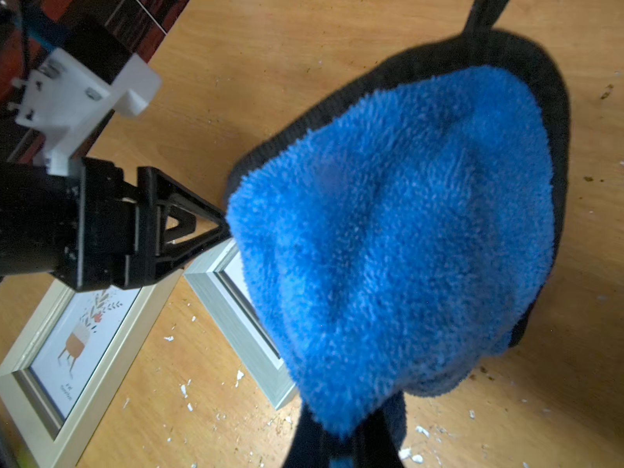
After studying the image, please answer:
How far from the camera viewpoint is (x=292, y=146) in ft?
0.219

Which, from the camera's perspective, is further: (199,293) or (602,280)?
(199,293)

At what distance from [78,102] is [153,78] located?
44mm

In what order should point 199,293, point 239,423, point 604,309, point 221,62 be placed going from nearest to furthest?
point 604,309, point 239,423, point 199,293, point 221,62

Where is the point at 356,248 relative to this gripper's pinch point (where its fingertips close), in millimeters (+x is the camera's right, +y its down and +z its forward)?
(0, -48, -32)

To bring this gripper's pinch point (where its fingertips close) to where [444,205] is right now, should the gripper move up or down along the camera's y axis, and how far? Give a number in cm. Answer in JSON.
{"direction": "up", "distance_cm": 5.7}

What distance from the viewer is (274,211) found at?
6.7 centimetres

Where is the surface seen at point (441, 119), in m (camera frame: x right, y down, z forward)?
(0.033, -0.027, 0.064)

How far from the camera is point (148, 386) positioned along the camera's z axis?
0.843 ft

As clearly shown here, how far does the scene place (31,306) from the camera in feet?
1.179

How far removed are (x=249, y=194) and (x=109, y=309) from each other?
320 millimetres

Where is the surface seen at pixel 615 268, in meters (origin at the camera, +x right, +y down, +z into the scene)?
(0.192, 0.020, 0.154)

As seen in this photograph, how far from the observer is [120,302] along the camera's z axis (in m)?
0.296

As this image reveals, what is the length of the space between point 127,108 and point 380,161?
7.53 inches

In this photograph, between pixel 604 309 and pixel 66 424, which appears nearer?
pixel 604 309

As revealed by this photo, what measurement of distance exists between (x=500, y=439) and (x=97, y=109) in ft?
1.001

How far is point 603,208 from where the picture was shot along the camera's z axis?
0.543 ft

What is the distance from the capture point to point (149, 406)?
0.251 m

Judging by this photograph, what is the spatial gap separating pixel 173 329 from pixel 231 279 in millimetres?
76

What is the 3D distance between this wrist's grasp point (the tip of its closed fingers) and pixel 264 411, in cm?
14.9

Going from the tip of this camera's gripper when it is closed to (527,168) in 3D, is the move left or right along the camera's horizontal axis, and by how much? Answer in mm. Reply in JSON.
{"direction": "right", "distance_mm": 53}

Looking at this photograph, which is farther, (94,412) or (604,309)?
(94,412)

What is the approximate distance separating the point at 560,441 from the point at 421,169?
0.619 feet

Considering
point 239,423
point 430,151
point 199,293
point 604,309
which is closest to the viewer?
point 430,151

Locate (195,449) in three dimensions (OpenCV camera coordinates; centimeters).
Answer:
(-9.5, 16.6, 22.2)

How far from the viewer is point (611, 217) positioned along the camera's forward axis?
0.534 ft

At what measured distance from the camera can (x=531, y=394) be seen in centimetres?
15.3
